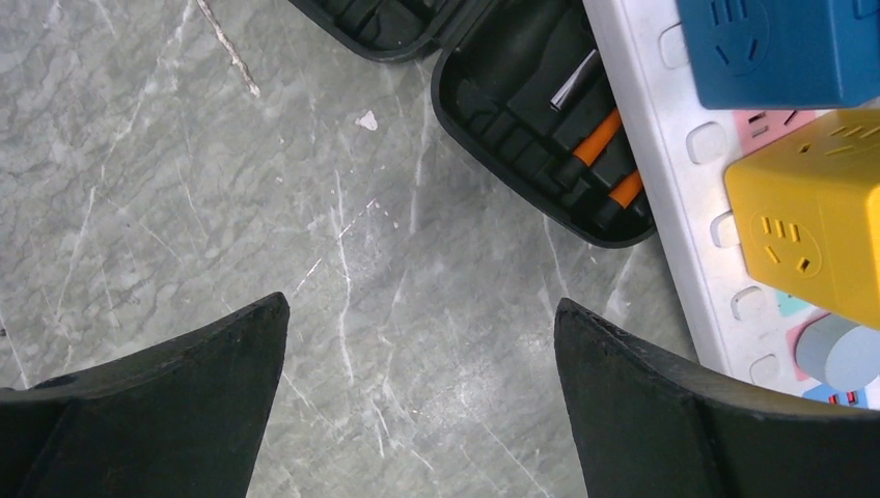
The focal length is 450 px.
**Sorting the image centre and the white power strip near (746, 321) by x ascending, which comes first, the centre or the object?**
The centre

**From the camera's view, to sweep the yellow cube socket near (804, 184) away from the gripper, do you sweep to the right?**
Yes

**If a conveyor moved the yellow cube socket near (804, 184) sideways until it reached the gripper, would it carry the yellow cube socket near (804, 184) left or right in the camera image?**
Left

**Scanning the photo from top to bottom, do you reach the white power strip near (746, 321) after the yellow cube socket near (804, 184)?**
Yes

